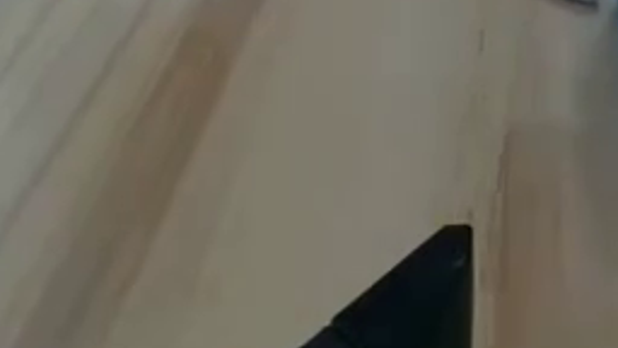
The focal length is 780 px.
- How far does the camera sit from point 554,223? Tell me briefly.
- Maybe 9.9 inches.
- How far does the camera sit from point 15,216? Tell me briefly.
- Maybe 11.4 inches.
- How far does the camera sit from point 66,66? Tell me briefly.
- Maybe 13.3 inches.
- How far does the camera sit from point 80,76? Tell me briefly.
- Maybe 13.2 inches.
- How far does the camera sit from point 435,93? Tell me briefly.
- Maybe 11.8 inches.
